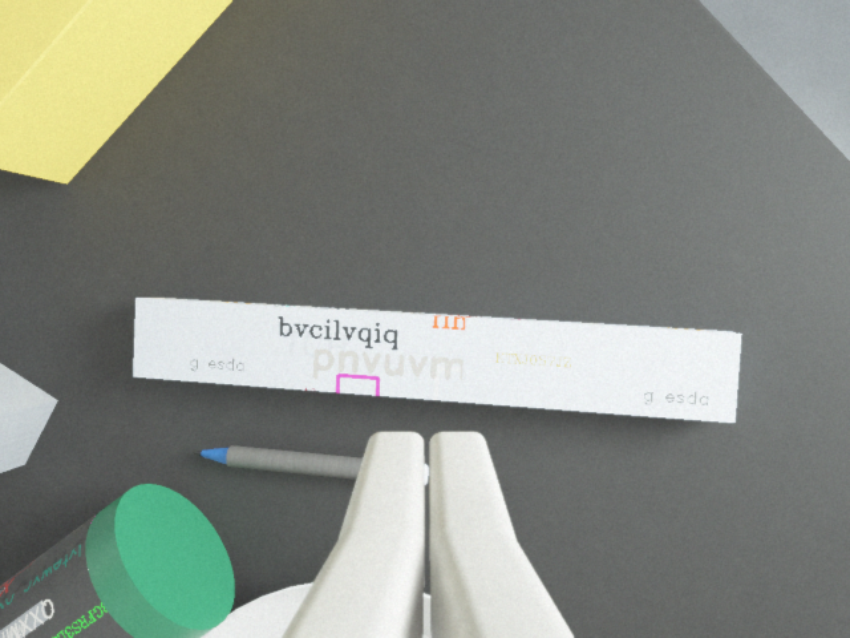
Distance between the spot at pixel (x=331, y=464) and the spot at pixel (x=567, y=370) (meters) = 0.107
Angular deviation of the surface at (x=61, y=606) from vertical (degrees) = 74
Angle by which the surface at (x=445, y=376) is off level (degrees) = 0
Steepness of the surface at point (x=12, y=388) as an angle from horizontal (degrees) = 90
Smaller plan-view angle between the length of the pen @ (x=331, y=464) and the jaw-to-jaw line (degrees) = 4
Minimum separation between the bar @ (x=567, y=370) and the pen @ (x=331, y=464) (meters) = 0.029
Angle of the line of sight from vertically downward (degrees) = 9
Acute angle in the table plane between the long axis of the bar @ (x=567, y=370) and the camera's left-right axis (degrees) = 3
